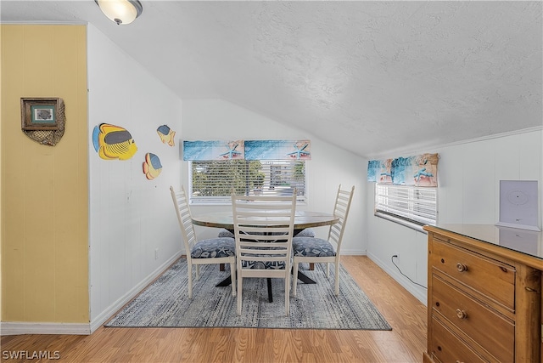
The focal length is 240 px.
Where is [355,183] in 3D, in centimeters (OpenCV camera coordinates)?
(130, 3, 365)

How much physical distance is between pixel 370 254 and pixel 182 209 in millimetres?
2718

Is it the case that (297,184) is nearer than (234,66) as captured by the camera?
No

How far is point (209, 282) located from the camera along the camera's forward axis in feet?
8.68

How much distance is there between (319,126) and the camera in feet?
10.0

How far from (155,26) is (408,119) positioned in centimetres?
214

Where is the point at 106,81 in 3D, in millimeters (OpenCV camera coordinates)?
(-1413, -857, 2027)

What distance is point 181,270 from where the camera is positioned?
3027 millimetres

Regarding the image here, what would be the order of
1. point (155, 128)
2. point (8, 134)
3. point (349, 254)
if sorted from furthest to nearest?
point (349, 254) > point (155, 128) > point (8, 134)

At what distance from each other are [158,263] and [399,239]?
9.42ft

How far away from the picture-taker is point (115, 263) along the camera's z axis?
7.02 feet

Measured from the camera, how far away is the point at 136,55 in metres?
2.36

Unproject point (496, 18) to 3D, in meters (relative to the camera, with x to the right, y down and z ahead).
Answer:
(0.87, -0.63, 0.92)

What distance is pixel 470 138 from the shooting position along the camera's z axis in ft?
5.79

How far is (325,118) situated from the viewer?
269cm

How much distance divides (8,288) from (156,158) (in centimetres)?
165

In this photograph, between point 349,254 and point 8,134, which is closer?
point 8,134

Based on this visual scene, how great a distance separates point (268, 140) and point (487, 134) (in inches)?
100

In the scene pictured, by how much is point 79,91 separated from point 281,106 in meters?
1.97

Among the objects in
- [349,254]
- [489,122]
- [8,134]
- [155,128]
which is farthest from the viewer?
[349,254]

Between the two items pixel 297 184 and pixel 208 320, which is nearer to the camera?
pixel 208 320

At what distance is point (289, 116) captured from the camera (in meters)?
3.21

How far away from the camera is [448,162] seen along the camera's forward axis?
2008 mm
